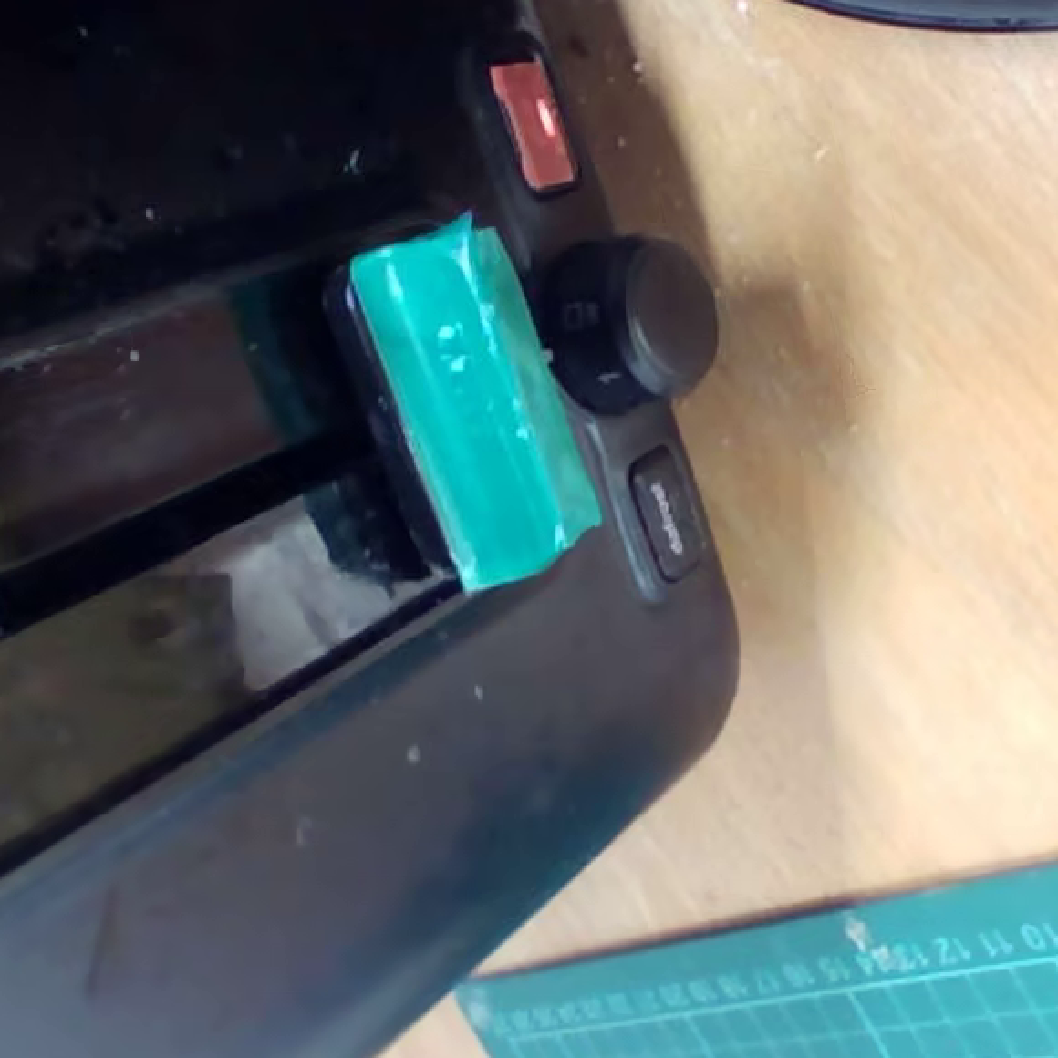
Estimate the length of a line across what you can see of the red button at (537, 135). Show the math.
Real span: about 2.7 cm
Endpoints: (512, 60), (555, 190)
Span in the image = sqrt((555 - 512)^2 + (190 - 60)^2) = 137 px
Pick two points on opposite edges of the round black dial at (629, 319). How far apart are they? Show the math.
Real span: about 3.5 cm
Endpoints: (607, 239), (652, 404)
Span in the image = sqrt((652 - 607)^2 + (404 - 239)^2) = 171 px
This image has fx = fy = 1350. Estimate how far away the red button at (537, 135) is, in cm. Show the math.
Depth = focal length * real span / span in the image = 1350 * 2.7 / 137 = 26.6 cm
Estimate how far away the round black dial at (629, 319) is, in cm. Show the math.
Depth = focal length * real span / span in the image = 1350 * 3.5 / 171 = 27.6 cm
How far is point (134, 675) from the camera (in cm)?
20.7
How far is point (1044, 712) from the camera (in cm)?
33.4
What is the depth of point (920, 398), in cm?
31.6
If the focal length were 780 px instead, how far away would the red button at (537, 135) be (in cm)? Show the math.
Depth = focal length * real span / span in the image = 780 * 2.7 / 137 = 15.4 cm
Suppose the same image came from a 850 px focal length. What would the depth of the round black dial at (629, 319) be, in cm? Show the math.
Depth = focal length * real span / span in the image = 850 * 3.5 / 171 = 17.4 cm
